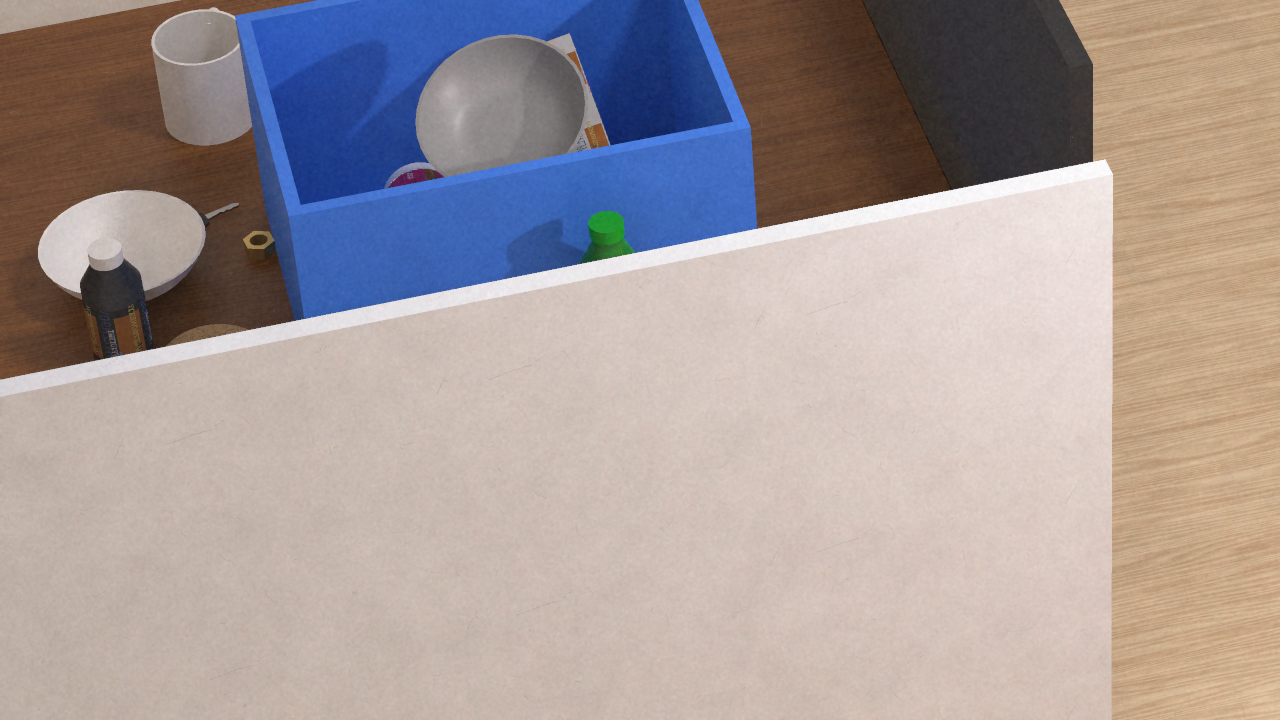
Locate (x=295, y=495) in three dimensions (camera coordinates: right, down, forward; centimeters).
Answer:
(-27.2, 10.7, 345.0)

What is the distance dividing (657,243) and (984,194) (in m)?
0.43

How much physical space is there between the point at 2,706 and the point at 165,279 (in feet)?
1.87

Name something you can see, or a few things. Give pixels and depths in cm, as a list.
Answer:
- nut (259,245): 399.5 cm
- bottle (114,302): 381.7 cm

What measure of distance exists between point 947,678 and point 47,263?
898mm

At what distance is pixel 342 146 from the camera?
3996 millimetres

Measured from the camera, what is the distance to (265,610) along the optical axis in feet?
11.55

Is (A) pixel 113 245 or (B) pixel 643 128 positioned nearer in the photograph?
(A) pixel 113 245

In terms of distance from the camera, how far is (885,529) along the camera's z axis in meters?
3.62

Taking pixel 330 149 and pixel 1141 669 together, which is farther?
pixel 1141 669

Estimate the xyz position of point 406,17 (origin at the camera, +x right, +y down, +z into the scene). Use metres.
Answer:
(-0.210, -0.307, 3.922)

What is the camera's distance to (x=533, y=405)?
3.45m

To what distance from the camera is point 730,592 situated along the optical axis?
3625 mm

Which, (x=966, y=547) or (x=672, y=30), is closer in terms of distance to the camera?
(x=966, y=547)

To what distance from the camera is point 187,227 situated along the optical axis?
13.056 feet

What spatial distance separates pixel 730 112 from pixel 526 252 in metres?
0.21

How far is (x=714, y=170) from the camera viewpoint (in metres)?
3.74

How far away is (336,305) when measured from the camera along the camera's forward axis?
374.0 centimetres
